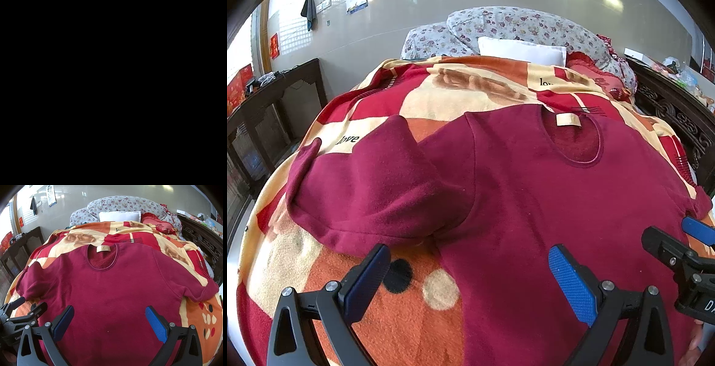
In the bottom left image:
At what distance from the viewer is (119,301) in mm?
174

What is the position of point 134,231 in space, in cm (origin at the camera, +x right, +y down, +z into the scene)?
(13.7, -27.6, 40.3)

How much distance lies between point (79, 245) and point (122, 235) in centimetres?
24.1

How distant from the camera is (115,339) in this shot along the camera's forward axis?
0.12m

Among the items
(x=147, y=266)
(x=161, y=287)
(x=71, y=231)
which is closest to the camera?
(x=161, y=287)

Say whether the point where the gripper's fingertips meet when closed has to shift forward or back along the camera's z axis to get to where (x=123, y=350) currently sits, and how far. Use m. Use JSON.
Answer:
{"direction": "back", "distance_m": 0.023}

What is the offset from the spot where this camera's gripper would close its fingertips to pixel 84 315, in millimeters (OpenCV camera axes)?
(-54, 36, 34)

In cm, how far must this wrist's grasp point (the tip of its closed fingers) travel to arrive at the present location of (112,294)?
5.9

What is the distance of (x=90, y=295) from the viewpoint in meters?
0.19

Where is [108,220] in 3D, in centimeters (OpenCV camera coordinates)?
(-1.8, -56.0, 64.8)

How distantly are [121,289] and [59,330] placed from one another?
0.15 metres

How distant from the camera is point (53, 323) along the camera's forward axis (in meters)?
0.06

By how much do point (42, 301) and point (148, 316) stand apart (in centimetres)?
25.6

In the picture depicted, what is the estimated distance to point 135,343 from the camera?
4.42 inches

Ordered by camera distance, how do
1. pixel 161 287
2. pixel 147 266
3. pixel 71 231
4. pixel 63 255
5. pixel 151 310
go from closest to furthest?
pixel 151 310
pixel 161 287
pixel 147 266
pixel 63 255
pixel 71 231

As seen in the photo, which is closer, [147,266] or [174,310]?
[174,310]

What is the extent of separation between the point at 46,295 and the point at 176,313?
0.33 m

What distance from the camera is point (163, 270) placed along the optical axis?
19.1 cm

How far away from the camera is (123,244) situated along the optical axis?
0.814 feet

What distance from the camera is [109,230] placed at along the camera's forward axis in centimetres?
45.2

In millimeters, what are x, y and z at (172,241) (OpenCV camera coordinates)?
(404, -256, 398)

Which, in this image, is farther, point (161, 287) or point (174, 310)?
point (161, 287)

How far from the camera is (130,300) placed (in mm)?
170

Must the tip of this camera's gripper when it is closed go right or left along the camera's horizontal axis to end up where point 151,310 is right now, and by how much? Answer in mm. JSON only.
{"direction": "right", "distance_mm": 50}

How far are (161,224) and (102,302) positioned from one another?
873 mm

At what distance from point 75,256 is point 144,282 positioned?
221 mm

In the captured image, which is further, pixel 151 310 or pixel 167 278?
pixel 167 278
